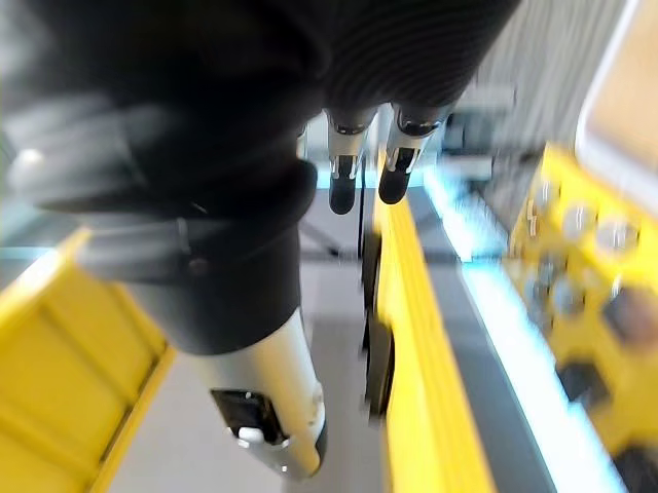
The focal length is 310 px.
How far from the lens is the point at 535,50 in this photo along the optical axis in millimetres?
1231

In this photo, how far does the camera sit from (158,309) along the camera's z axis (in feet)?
0.256

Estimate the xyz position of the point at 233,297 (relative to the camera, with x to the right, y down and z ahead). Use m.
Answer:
(-0.022, 0.010, 0.079)

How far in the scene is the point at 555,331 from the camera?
78.3 cm

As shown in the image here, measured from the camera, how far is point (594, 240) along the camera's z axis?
0.669 metres

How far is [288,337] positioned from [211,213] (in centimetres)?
11.2

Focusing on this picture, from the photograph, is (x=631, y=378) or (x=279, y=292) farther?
(x=631, y=378)

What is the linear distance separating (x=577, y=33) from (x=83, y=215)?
1477mm

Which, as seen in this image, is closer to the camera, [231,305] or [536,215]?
[231,305]

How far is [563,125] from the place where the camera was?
1060mm

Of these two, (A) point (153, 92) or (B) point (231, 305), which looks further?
(B) point (231, 305)

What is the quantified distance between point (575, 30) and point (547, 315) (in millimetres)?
952

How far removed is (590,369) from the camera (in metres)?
0.658

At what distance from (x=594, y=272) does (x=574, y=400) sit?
0.967 feet

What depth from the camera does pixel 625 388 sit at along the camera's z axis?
22.65 inches

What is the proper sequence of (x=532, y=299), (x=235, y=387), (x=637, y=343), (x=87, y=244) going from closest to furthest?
(x=87, y=244) < (x=235, y=387) < (x=637, y=343) < (x=532, y=299)

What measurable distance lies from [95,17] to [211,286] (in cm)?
5.1

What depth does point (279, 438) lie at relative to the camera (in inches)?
9.02

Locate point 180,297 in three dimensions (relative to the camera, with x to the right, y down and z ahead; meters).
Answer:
(-0.033, 0.010, 0.074)

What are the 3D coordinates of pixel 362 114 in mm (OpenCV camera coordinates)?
(11, -38, 82)

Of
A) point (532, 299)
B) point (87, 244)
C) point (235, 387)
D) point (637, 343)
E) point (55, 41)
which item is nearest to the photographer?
point (55, 41)

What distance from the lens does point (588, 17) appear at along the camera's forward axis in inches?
36.58
